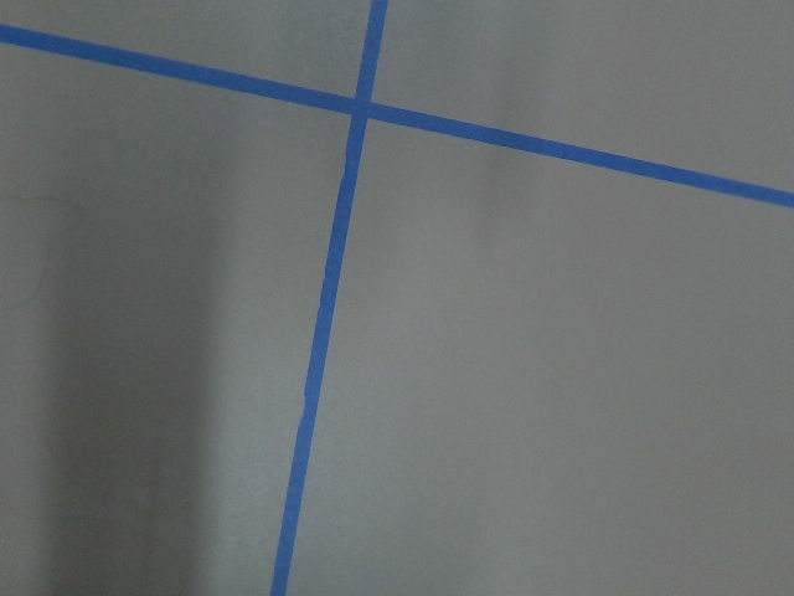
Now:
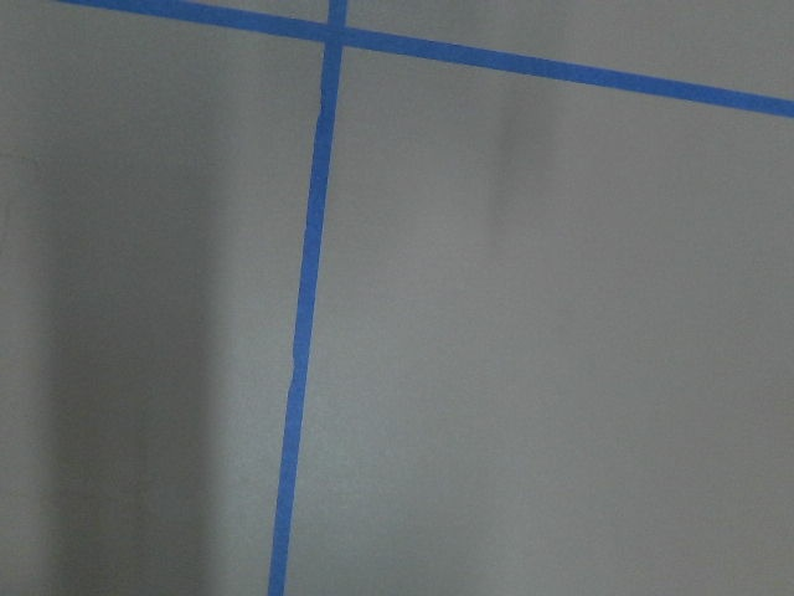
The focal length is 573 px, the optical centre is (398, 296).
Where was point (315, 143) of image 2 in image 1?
[337, 202]
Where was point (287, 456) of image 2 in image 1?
[292, 489]
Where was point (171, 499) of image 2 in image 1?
[180, 527]
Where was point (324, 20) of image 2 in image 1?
[352, 95]
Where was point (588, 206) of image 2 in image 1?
[579, 270]
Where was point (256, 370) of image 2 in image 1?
[269, 407]
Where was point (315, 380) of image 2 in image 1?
[323, 419]
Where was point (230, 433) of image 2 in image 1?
[240, 466]
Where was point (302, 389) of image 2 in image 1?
[310, 426]
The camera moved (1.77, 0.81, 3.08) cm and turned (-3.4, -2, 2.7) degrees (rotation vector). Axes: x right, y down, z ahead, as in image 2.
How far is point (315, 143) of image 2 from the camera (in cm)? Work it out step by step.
Same point in image 1: (337, 202)
Lens distortion: small
Without the rotation = (337, 202) rotated by (3.4, 2, -2.7) degrees = (351, 170)
Parallax in x = 351 − 315 = 36 px
Pixels from centre = 351 − 398 = -47 px
Depth = (focal length × move right − pixels from centre × move ahead) ÷ parallax = (573 × 1.77 − (-47) × 3.08) ÷ 36 = (1014.21 − (-144.76)) ÷ 36 = 1158.97 ÷ 36 = 32.2 cm
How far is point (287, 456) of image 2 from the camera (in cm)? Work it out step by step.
Same point in image 1: (292, 489)
Lens distortion: small
Without the rotation = (292, 489) rotated by (3.4, 2, -2.7) degrees = (322, 455)
Parallax in x = 322 − 287 = 35 px
Pixels from centre = 322 − 398 = -76 px
Depth = (focal length × move right − pixels from centre × move ahead) ÷ parallax = (573 × 1.77 − (-76) × 3.08) ÷ 35 = (1014.21 − (-234.08)) ÷ 35 = 1248.29 ÷ 35 = 35.7 cm
